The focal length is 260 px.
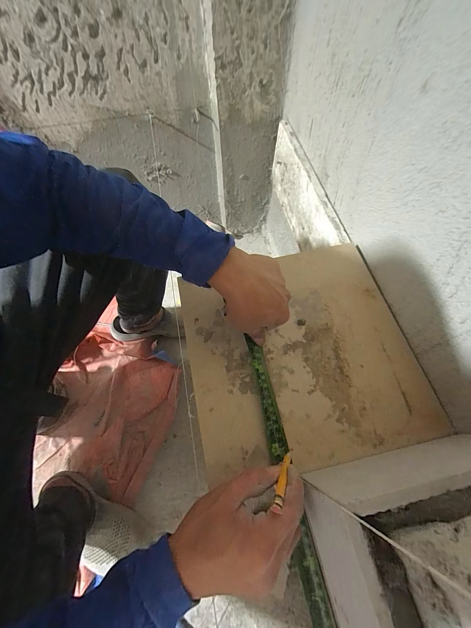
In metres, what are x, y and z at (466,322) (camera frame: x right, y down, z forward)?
(0.240, 0.009, 0.266)

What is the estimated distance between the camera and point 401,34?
0.287 m

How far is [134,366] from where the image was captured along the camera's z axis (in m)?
0.731

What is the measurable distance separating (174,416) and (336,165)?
0.680 meters

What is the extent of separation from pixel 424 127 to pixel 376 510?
0.361 m

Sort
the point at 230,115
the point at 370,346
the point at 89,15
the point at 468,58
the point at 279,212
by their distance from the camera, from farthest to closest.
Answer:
the point at 279,212, the point at 230,115, the point at 89,15, the point at 370,346, the point at 468,58

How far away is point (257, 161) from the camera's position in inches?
28.28

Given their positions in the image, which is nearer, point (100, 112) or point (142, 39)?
point (142, 39)

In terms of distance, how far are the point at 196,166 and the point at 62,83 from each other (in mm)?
332

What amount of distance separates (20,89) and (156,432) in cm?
82.7

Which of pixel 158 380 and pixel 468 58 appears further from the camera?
pixel 158 380

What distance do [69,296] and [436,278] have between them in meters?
0.476

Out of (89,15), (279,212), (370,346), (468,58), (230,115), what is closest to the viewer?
(468,58)

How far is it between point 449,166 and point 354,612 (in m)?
0.391

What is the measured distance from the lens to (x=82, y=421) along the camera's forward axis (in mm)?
676

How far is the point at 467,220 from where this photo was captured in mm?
246

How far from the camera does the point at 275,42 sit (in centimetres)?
48.9

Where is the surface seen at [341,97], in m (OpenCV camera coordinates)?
(0.169, -0.345, 0.406)

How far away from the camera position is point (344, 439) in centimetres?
30.2

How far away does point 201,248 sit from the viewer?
0.791ft

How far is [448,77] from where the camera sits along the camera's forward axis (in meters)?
0.244

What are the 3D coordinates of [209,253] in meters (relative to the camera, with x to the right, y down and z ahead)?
(-0.025, -0.057, 0.241)

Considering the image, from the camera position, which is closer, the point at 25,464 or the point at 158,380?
the point at 25,464
